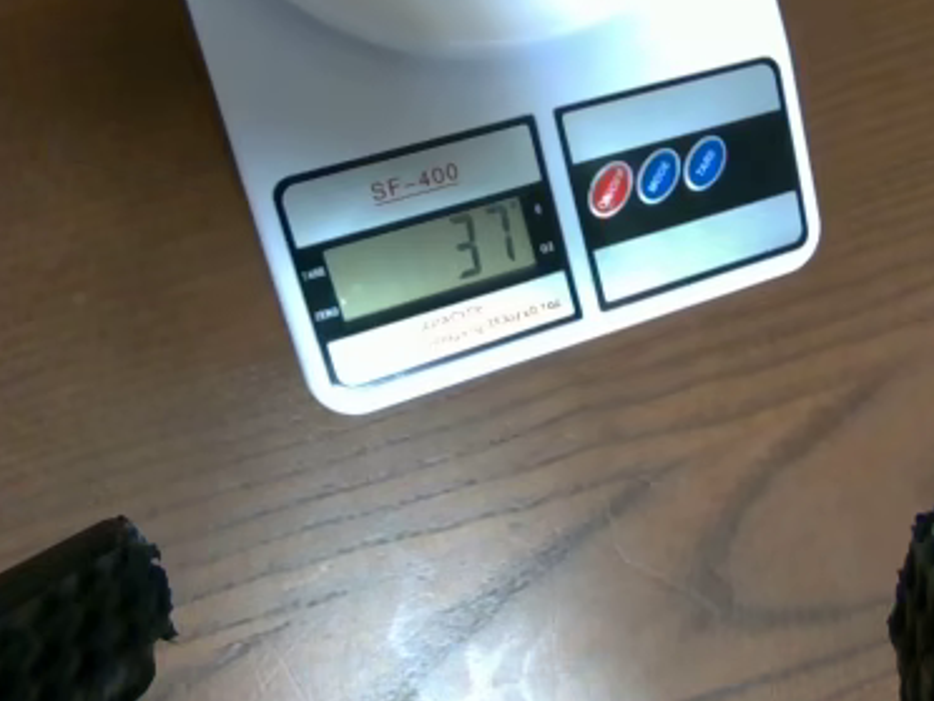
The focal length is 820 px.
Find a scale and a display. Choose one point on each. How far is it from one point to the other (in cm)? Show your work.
Scale: pixel (515, 126), depth ≈ 20.9 cm
Display: pixel (465, 249), depth ≈ 21.0 cm
Offset across the image ≈ 3.4 cm
Depth offset = 21.0 − 20.9 = 0.1 cm
Straight-line distance = √(offset across the image² + depth offset²) = √(3.4² + 0.1²) = 3.4 cm
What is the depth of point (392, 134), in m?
0.201
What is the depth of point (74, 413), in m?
0.203
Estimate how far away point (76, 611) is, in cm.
8.3
